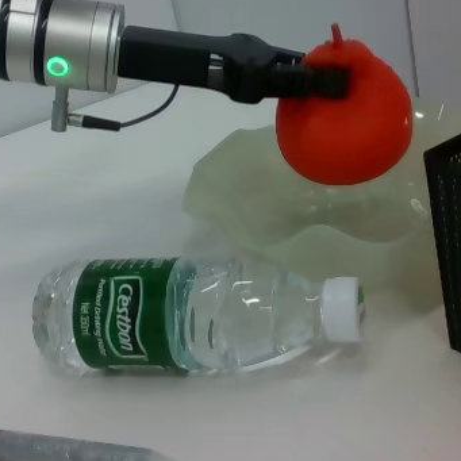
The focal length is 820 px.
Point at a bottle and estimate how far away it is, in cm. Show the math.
Location: (222, 314)
Edge pixels: (32, 316), (362, 313)
Span in the image = sqrt((362 - 32)^2 + (316 - 313)^2) = 330 px
Physical span ≈ 17.9 cm
Depth = focal length * physical span / span in the image = 820 * 17.9 / 330 = 44.5 cm
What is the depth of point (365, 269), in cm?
48.3
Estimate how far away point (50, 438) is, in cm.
40.5
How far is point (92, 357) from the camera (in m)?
0.445
